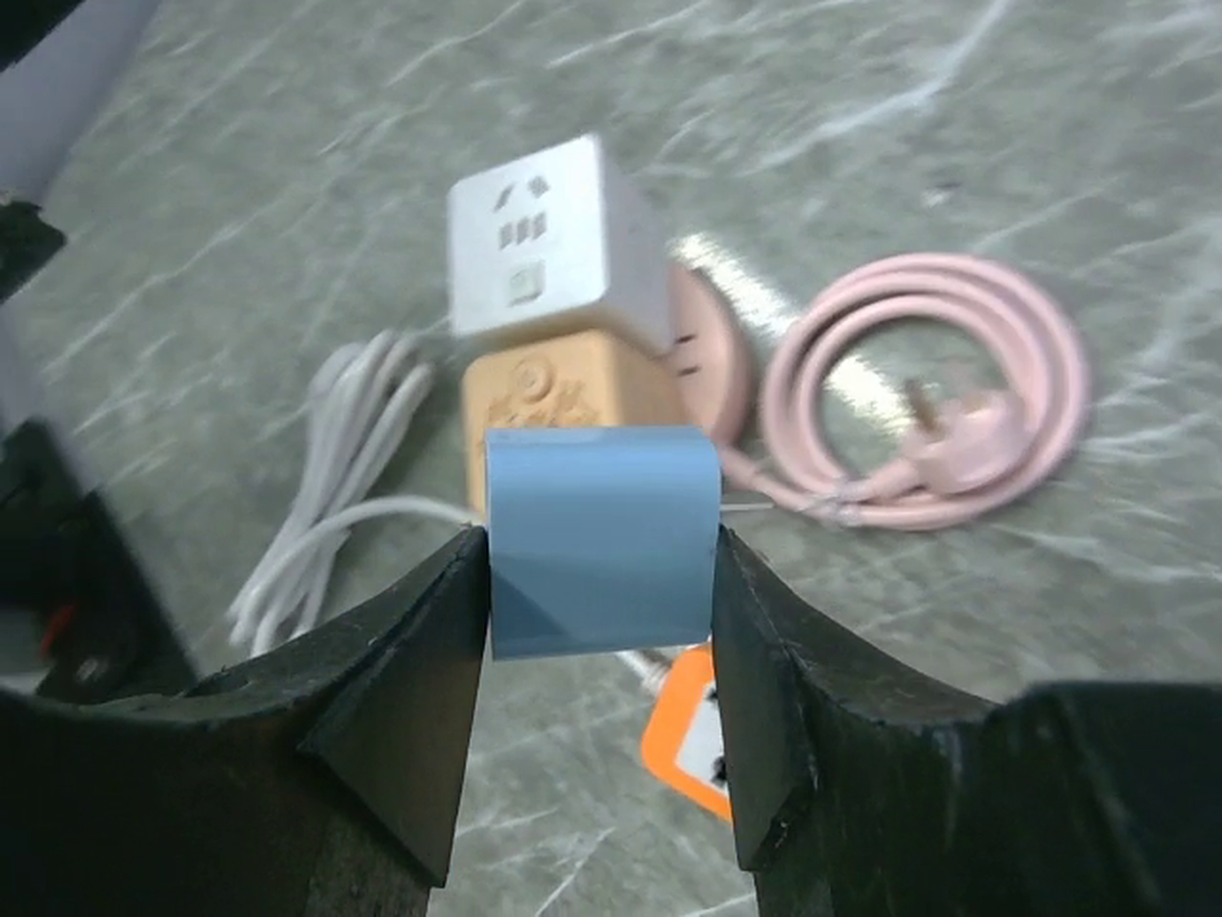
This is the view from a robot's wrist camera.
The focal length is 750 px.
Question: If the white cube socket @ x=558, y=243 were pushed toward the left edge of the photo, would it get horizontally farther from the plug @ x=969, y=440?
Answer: Yes

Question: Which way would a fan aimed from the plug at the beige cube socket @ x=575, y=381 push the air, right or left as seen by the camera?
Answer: Left

